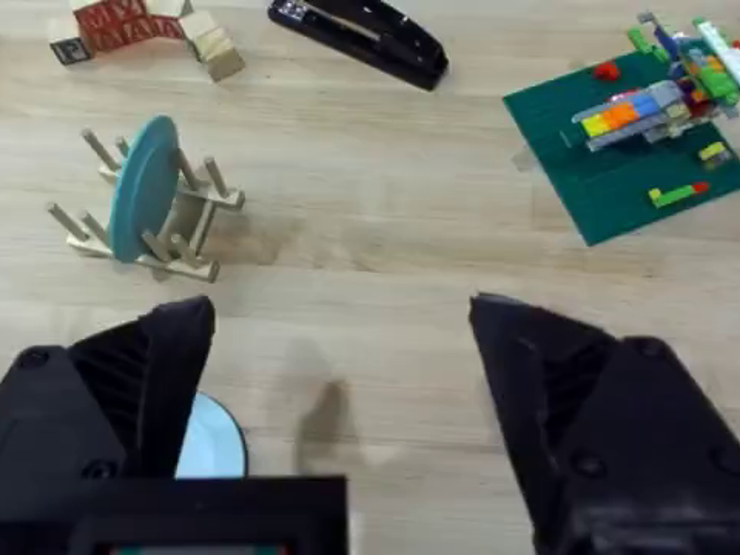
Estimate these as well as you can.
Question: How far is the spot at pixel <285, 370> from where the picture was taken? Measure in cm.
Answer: roughly 43.7 centimetres

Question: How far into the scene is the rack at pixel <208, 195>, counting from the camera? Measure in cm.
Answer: roughly 47.0 centimetres

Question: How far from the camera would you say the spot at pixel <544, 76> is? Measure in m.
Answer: roughly 0.538 metres

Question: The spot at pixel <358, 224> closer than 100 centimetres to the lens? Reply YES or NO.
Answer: YES

